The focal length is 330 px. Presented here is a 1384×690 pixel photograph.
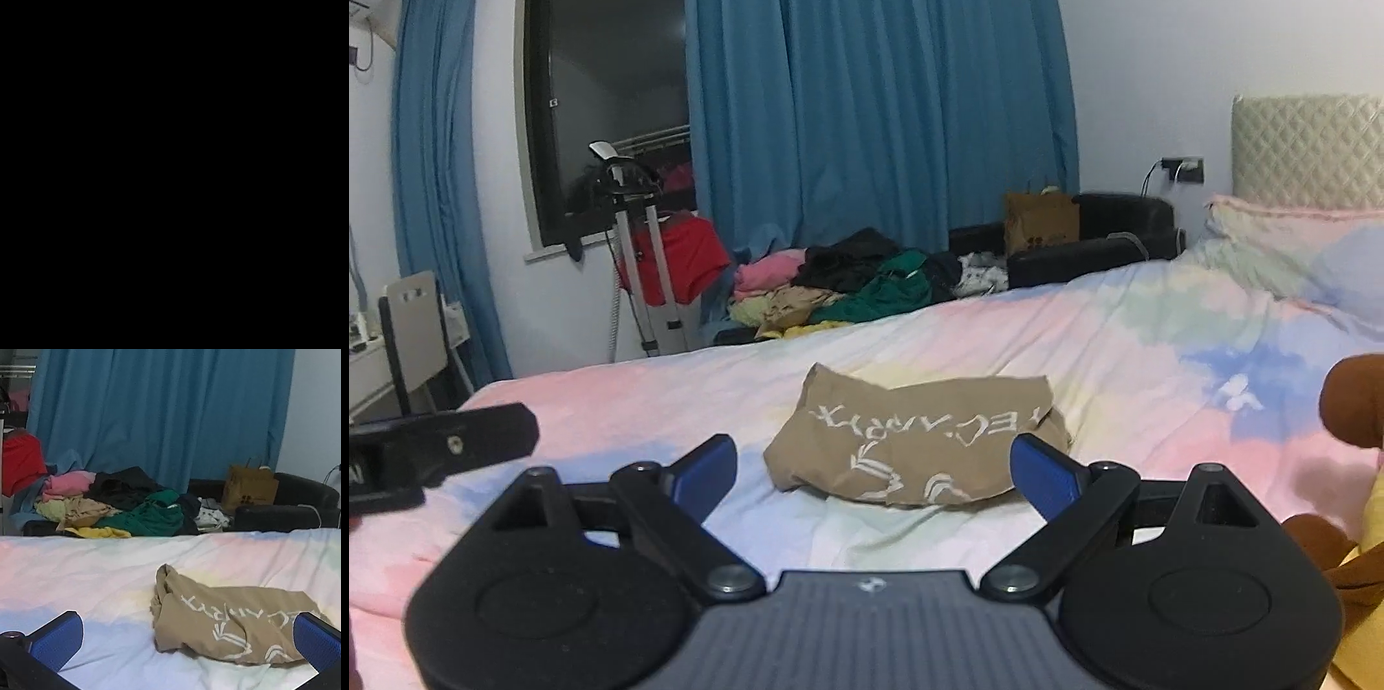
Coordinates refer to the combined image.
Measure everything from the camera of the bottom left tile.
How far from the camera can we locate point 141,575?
0.667 m

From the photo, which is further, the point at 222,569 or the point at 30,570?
the point at 222,569

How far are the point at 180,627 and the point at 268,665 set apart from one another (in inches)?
5.48

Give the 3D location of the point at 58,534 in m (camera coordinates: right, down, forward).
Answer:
(-0.466, 0.060, 1.323)

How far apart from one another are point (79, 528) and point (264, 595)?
946 millimetres

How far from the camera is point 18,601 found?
1.664 feet

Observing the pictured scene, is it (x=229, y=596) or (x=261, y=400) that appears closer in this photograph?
(x=229, y=596)

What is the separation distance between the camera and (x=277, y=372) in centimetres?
199.2

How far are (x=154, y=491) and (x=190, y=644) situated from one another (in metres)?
1.192

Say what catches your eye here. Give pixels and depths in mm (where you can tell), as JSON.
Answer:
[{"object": "tan shirt", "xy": [230, 622], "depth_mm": 489}, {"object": "sofa", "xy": [283, 505]}]

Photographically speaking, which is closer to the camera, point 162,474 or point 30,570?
point 30,570

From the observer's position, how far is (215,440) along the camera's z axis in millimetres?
1979

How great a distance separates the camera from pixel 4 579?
1.852ft

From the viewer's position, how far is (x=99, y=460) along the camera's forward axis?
5.741ft

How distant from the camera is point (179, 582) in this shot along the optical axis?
575 mm

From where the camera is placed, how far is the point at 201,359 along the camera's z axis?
1760mm

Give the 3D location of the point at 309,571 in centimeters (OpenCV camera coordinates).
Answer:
(34.5, 12.9, 77.1)

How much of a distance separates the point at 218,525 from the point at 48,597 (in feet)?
3.659
